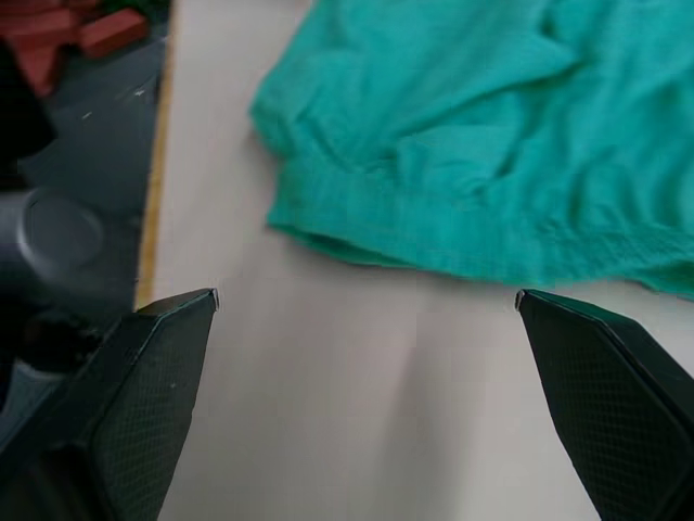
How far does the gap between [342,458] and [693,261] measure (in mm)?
138

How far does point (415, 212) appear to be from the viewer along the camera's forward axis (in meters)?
0.15

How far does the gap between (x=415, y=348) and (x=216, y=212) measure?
99mm

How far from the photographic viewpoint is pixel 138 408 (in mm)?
63

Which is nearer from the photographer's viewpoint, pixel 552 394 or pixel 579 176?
pixel 552 394

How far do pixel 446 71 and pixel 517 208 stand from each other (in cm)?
7.2

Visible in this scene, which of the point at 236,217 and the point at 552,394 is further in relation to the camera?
the point at 236,217

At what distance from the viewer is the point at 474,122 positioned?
6.78 inches

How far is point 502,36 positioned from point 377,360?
15.3 cm

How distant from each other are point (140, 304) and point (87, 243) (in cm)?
25.5

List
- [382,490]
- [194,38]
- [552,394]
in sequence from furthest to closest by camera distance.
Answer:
[194,38]
[382,490]
[552,394]

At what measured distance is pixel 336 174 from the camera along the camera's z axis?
15.6 cm

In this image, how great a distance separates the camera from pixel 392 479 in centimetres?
12.2

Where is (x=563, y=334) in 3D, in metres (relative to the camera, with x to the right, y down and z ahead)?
(0.043, 0.015, 0.083)

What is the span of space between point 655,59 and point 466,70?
82 mm

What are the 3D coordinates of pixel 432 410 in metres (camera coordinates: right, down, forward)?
(0.027, 0.048, 0.132)

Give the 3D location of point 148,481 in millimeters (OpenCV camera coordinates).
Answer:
(-31, 35, 65)

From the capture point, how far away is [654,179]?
0.525 ft

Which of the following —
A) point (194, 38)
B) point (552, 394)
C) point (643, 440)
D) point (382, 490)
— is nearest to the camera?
point (643, 440)

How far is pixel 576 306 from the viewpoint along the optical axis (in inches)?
3.27

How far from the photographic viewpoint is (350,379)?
0.14 meters

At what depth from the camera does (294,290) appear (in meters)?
0.15

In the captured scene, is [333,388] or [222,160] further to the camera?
[222,160]
